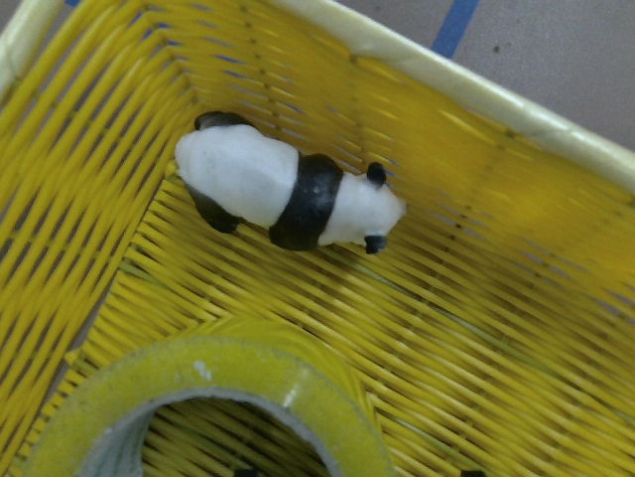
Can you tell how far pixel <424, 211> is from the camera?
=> Roughly 7.0 inches.
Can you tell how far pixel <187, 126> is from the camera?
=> Roughly 7.3 inches.
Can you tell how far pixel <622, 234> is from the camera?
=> Roughly 5.4 inches.
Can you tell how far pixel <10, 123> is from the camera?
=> Roughly 5.4 inches.
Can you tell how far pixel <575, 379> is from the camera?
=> Roughly 6.9 inches.
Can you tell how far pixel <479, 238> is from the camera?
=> Roughly 6.9 inches.
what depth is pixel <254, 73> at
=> Roughly 6.3 inches.
